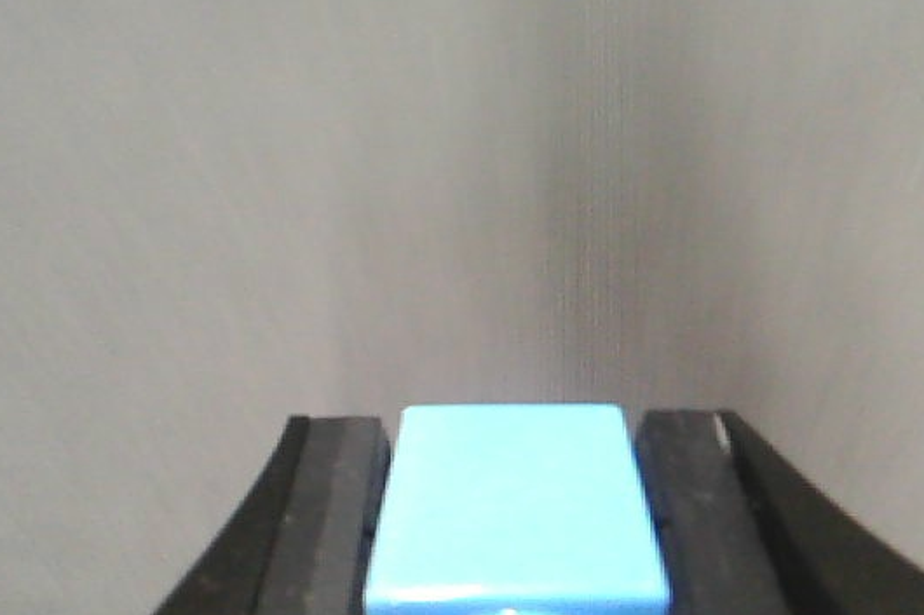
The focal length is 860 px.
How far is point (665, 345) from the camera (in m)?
0.278
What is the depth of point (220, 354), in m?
0.293
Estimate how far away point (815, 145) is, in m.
0.287
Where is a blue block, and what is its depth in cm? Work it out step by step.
Position in the image: (520, 507)
Edges: (372, 547), (659, 547)
Size in the image = 659 − 372 = 287 px
Real size ≈ 2.8 cm
Distance = focal length × real size / size in the image = 860 × 2.8 / 287 = 8.4 cm
